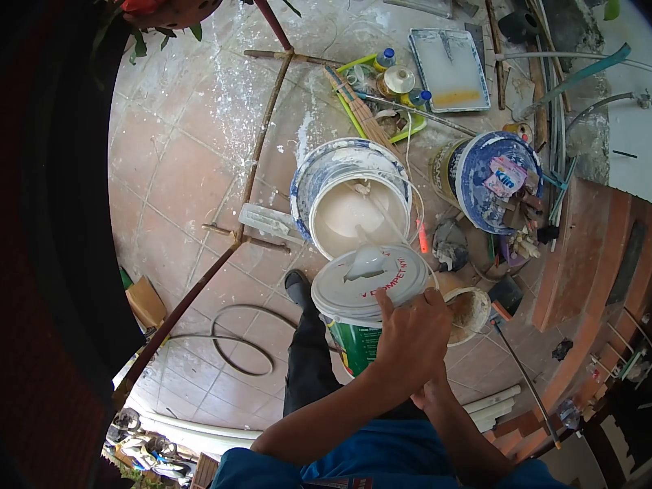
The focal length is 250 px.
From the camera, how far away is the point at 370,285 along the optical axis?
0.343 m

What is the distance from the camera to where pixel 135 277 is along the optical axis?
1.115m

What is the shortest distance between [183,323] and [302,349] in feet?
3.091

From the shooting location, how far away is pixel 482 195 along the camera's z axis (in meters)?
0.583

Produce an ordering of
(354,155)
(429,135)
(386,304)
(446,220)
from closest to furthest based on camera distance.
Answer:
1. (386,304)
2. (354,155)
3. (429,135)
4. (446,220)

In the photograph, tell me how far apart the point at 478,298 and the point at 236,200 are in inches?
43.42

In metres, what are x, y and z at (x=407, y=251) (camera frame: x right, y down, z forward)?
(0.135, 0.011, 0.401)

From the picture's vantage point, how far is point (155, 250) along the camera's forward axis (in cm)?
108.1

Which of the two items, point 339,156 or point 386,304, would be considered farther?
point 339,156

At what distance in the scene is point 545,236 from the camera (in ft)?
3.067

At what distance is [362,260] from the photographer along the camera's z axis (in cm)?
40.1

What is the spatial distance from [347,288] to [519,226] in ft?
1.909

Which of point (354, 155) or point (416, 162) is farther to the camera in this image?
point (416, 162)

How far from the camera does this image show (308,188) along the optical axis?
60.9cm

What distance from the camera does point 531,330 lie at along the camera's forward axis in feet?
3.932

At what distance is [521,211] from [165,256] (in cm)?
148.5

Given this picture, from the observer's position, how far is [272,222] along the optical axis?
3.123ft

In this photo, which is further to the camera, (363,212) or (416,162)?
(416,162)

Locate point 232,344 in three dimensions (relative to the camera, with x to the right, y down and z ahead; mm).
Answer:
(-544, 568, 1280)

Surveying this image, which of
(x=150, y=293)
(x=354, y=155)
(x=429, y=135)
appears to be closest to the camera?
(x=354, y=155)

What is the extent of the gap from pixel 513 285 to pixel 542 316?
13.97 inches

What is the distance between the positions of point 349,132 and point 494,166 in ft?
1.748

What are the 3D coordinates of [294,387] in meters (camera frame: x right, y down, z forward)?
(-0.085, 0.367, 0.568)
